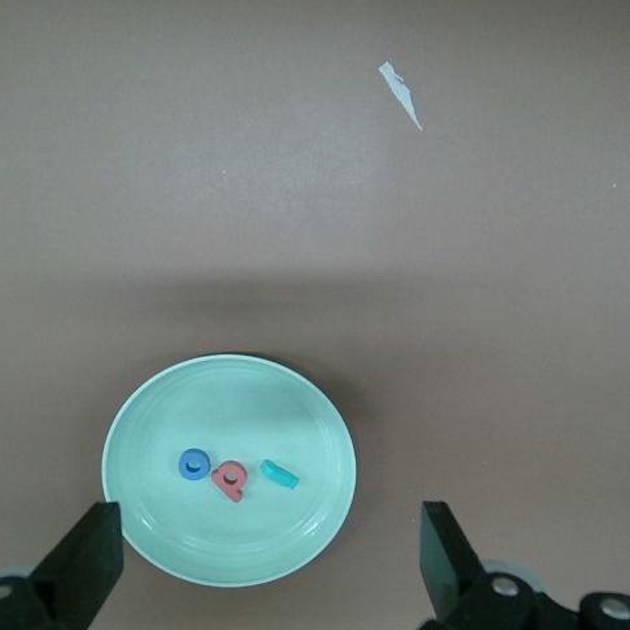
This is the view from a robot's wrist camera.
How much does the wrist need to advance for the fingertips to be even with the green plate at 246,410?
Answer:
24.3 centimeters
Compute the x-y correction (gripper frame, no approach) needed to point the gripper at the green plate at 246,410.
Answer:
left by 3.7 centimeters, then down by 3.1 centimeters
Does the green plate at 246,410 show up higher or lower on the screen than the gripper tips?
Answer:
higher
